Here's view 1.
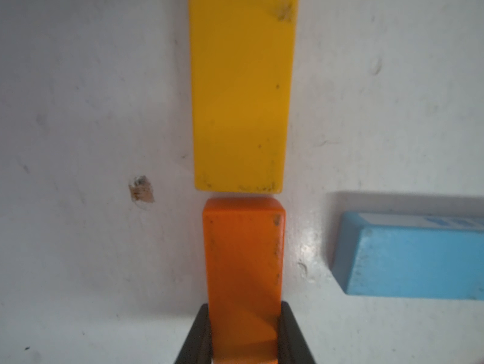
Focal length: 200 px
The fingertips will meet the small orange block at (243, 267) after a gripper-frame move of 0.004 m right, 0.035 m up and 0.010 m back.
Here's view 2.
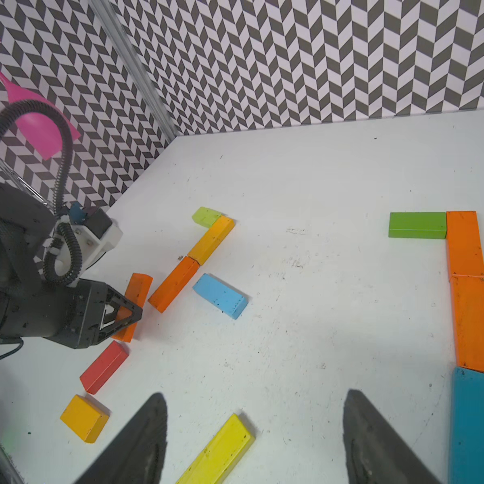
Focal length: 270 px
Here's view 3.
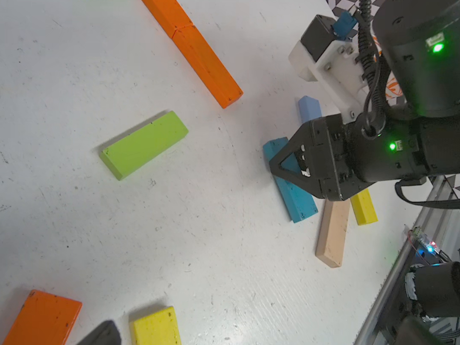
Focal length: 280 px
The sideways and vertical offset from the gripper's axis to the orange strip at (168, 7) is 0.084 m left and 0.091 m up.
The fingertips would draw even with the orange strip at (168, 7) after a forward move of 0.283 m.
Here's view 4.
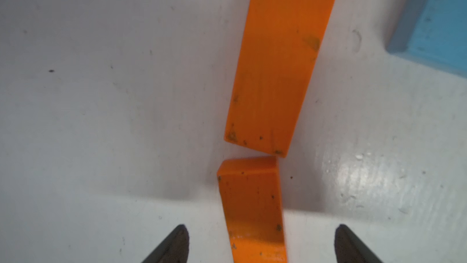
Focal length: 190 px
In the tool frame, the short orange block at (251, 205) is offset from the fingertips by 0.001 m left, 0.013 m up and 0.003 m forward.
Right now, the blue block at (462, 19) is 0.113 m from the gripper tips.
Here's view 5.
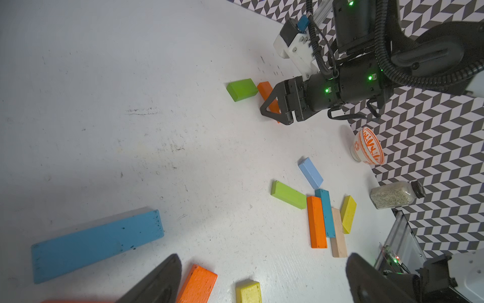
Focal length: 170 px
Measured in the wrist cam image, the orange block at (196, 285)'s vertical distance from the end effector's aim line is 0.105 m down.
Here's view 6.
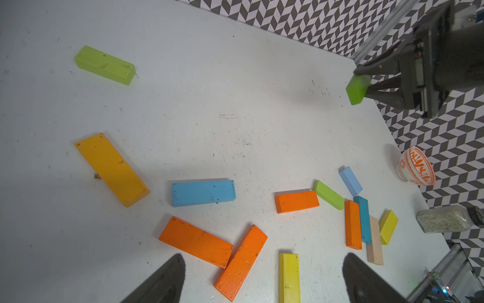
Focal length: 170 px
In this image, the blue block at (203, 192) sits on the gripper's left.
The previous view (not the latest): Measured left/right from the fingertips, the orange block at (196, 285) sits 0.066 m left.
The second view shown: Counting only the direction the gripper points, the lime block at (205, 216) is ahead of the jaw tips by 0.403 m.
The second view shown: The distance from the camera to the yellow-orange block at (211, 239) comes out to 0.444 m.
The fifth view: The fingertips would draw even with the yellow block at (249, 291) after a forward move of 0.057 m.
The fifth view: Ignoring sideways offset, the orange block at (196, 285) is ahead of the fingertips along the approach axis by 0.044 m.
